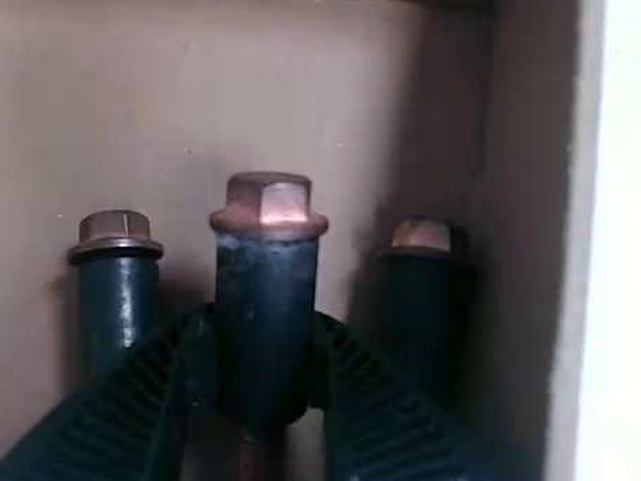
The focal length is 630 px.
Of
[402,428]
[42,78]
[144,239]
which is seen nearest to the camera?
[402,428]

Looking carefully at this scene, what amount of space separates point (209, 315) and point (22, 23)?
10.4 centimetres

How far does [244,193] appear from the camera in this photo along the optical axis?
109mm

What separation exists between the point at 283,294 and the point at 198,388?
0.077ft

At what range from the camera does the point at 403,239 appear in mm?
134

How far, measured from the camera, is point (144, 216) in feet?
0.450

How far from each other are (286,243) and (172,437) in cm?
3.7

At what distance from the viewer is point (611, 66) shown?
161 mm

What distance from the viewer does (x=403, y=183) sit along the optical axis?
0.502 ft

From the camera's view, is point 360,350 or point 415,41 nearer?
point 360,350

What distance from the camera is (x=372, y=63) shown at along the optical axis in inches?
6.33

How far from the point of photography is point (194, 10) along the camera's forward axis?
0.543 feet

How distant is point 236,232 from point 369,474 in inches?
1.79

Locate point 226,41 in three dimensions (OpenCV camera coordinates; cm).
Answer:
(-2.5, -5.2, 16.3)

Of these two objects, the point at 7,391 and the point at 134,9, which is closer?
the point at 7,391

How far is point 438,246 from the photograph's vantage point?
0.132m

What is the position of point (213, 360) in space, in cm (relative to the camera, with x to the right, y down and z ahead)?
(-2.0, 2.3, 11.9)

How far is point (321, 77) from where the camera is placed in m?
0.159

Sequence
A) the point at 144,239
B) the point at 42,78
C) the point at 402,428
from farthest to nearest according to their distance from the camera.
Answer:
the point at 42,78
the point at 144,239
the point at 402,428

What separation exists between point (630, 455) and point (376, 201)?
7.5 cm

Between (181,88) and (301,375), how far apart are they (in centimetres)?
8.2

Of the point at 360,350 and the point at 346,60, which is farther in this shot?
the point at 346,60

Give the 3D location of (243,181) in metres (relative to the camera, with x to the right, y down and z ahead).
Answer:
(-0.014, -0.010, 0.109)
